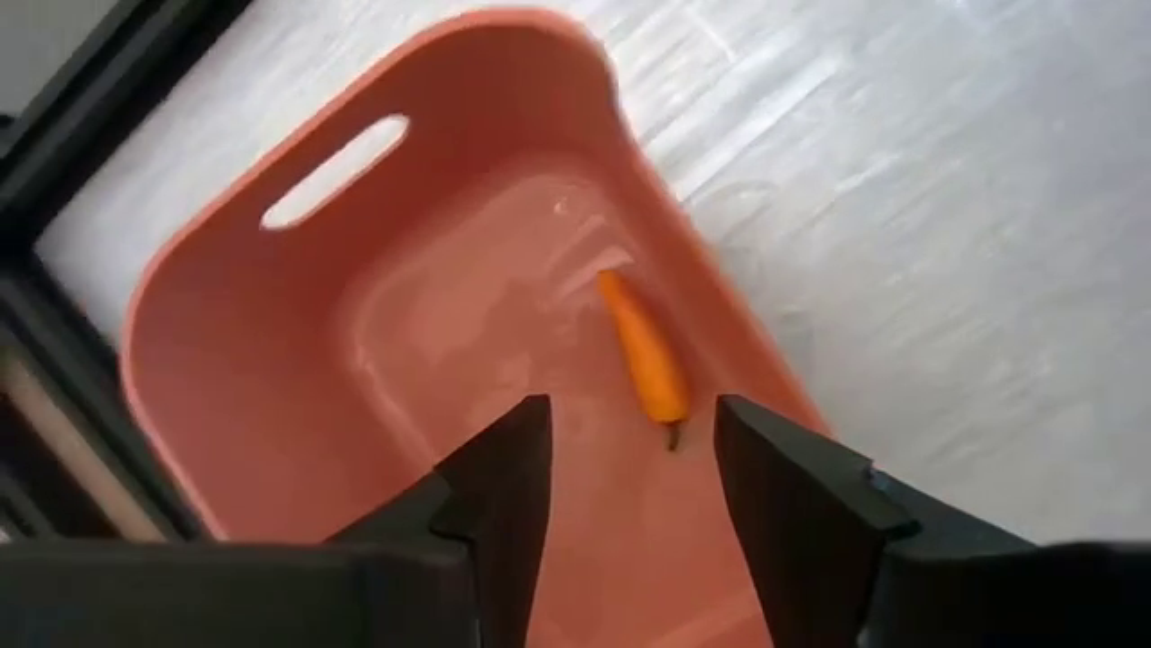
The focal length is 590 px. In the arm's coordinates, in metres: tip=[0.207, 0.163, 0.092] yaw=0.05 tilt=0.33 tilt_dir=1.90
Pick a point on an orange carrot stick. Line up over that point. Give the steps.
Orange carrot stick: pixel (657, 375)
Going straight down, the gripper lands at: (636, 380)
Offset right in the picture ≈ 0.007 m
Offset up in the picture ≈ 0.002 m
Picture right, in the arm's axes = (cos(yaw), sin(yaw)) = (cos(0.05), sin(0.05)) = (0.999, 0.050)
Picture up, in the arm's axes = (-sin(yaw), cos(yaw)) = (-0.050, 0.999)
Move = offset right × picture right + offset up × picture up = 0.007 × (0.999, 0.050) + 0.002 × (-0.050, 0.999) = (0.007, 0.002) m
Target = tip + move = (0.207, 0.163) + (0.007, 0.002) = (0.214, 0.165) m
Length of the move = √(0.007² + 0.002²) = 0.007 m
Lined up already (within 0.02 m)? 0.007 < 0.02, so yes
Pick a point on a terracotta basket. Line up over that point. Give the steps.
Terracotta basket: pixel (342, 335)
Going straight down, the gripper lands at: (636, 380)
Offset right in the picture ≈ -0.108 m
Offset up in the picture ≈ 0.013 m
Picture right, in the arm's axes = (cos(yaw), sin(yaw)) = (cos(0.05), sin(0.05)) = (0.999, 0.050)
Picture up, in the arm's axes = (-sin(yaw), cos(yaw)) = (-0.050, 0.999)
Move = offset right × picture right + offset up × picture up = -0.108 × (0.999, 0.050) + 0.013 × (-0.050, 0.999) = (-0.109, 0.008) m
Target = tip + move = (0.207, 0.163) + (-0.109, 0.008) = (0.098, 0.171) m
Length of the move = √((-0.109)² + 0.008²) = 0.109 m
Lined up already (within 0.02 m)? 0.109 ≥ 0.02, so no
